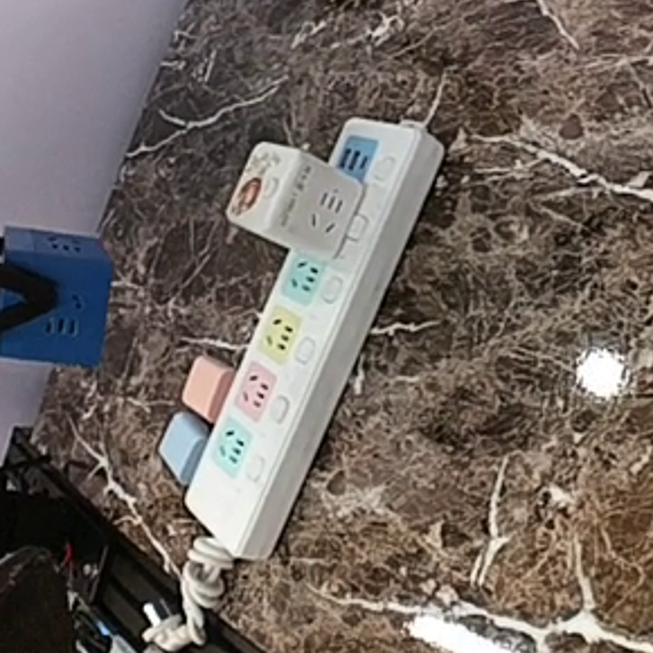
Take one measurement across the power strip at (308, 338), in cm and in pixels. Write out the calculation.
Real span ≈ 29.9 cm
Edge pixels: (220, 543), (400, 125)
Apparent span = sqrt((400 - 220)^2 + (543 - 125)^2) = 455 px
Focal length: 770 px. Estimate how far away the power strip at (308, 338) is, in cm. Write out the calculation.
Depth = focal length * real span / apparent span = 770 * 29.9 / 455 = 50.6 cm
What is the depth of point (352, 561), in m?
0.43
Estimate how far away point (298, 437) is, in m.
0.47
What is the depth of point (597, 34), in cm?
45.1
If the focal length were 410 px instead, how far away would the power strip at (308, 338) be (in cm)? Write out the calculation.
Depth = focal length * real span / apparent span = 410 * 29.9 / 455 = 26.9 cm
